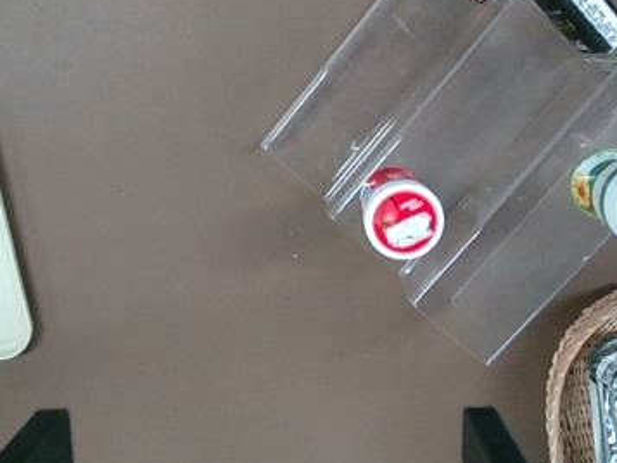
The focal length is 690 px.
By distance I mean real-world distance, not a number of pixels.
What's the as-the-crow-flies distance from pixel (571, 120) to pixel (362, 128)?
17.8 cm
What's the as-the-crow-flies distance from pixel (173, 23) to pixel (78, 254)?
22.7 cm
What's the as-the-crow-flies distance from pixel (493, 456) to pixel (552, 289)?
50.3 cm
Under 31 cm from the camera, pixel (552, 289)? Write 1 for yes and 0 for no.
0
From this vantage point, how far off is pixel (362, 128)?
59.6 cm
